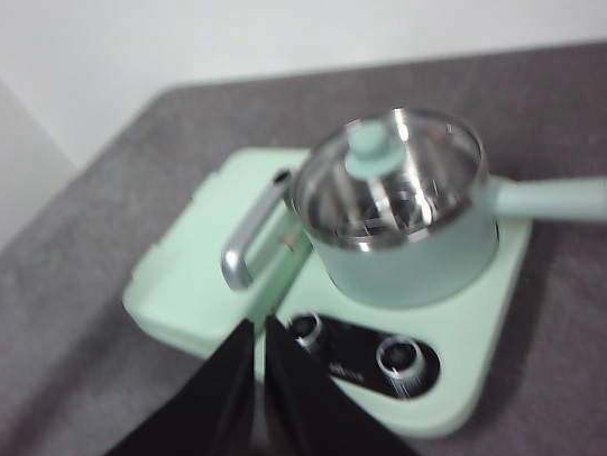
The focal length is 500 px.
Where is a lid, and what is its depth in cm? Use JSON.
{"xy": [398, 173], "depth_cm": 41.4}
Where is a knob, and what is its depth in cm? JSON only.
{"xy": [398, 355], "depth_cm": 37.6}
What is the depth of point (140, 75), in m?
1.176
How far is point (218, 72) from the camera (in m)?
1.039
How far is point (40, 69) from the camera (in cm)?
136.5
